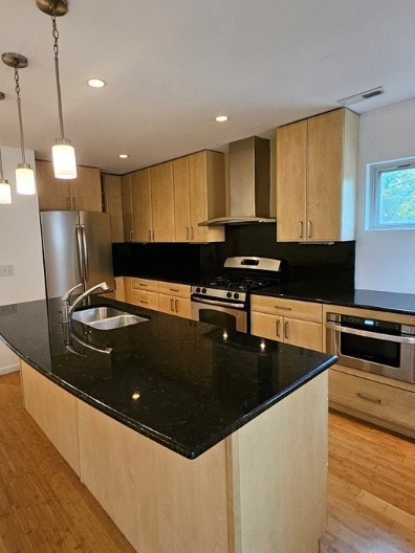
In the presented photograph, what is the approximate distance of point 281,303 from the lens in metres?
2.92

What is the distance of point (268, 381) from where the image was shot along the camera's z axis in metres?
1.20

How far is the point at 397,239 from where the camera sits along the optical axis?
9.11 feet

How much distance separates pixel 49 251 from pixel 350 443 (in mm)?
3504

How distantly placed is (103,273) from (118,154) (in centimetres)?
152

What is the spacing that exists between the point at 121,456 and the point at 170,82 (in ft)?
7.05

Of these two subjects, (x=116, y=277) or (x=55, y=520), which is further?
(x=116, y=277)

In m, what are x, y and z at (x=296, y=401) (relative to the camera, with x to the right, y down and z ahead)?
(0.33, 0.47, 1.24)

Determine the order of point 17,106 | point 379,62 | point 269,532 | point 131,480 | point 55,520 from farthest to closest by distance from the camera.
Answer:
point 17,106 → point 379,62 → point 55,520 → point 131,480 → point 269,532

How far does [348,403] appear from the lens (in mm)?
2601

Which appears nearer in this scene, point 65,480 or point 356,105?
point 65,480

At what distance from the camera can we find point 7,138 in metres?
3.13

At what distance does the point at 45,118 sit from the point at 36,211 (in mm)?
1287

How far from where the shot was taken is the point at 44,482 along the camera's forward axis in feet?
6.40

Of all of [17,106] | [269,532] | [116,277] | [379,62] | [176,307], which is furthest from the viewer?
[116,277]

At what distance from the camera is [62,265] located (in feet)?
12.7

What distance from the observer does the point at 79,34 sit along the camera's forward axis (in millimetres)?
1528

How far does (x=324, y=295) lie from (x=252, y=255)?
1.28 meters

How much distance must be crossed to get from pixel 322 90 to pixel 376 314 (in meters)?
1.62

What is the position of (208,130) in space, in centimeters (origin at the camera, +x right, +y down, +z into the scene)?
(0, -139, 312)

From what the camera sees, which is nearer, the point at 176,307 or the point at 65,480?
the point at 65,480

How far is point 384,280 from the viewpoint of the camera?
288 cm

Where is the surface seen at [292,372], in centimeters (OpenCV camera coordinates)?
(32, 37, 128)
